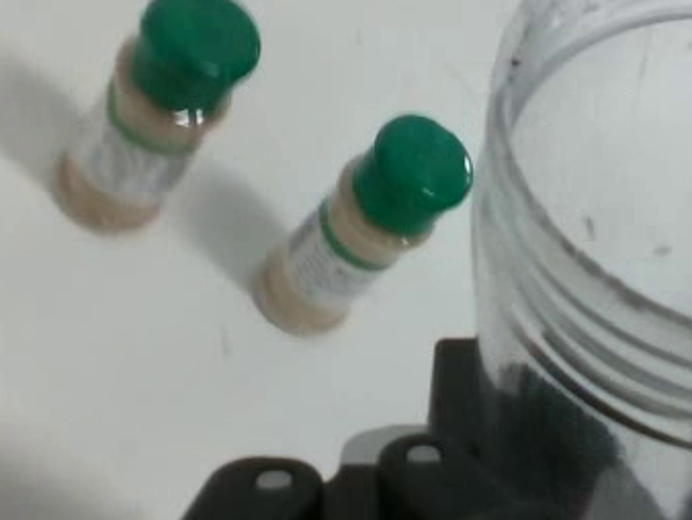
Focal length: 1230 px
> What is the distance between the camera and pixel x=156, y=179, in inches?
Approx. 16.8 inches.
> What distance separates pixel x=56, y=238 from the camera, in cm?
Approx. 44.5 centimetres.
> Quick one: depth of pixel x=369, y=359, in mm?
Approx. 482 millimetres.
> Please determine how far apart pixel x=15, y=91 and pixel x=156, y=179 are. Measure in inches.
Approx. 3.0 inches.
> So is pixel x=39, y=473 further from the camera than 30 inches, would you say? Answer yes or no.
No.
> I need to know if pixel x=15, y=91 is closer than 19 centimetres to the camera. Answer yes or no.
No.
